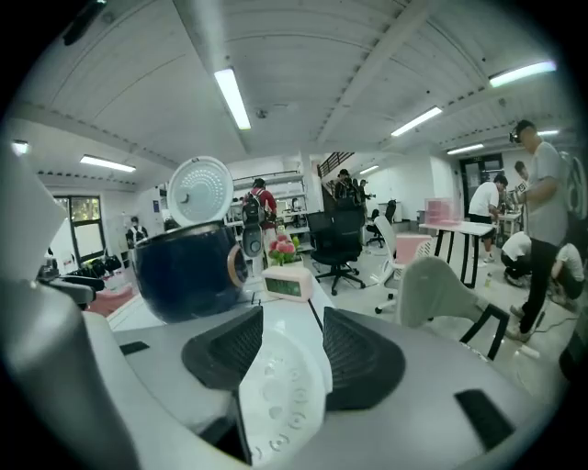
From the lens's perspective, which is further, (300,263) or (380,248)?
(380,248)

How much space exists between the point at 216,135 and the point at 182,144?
0.786m

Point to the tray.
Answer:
(280,386)

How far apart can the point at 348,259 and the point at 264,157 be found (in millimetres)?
3279

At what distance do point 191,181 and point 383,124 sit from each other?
13.245ft

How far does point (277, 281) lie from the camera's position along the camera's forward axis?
354 millimetres

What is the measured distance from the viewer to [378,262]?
7.245ft

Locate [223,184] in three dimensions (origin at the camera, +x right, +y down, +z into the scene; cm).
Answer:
(-25.2, -19.8, 44.5)

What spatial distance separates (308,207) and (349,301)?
2.580 metres

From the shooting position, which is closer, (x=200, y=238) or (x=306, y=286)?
(x=200, y=238)

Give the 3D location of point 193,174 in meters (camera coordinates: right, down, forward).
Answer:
(-0.374, -0.243, 0.419)

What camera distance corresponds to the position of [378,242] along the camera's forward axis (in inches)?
128.13

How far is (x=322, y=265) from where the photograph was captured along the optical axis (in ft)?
7.837

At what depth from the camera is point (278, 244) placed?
0.430 meters

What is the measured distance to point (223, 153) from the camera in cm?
300.1

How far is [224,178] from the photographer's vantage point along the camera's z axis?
441 millimetres

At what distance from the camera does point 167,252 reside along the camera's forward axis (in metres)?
0.209

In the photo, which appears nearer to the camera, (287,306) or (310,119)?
(287,306)
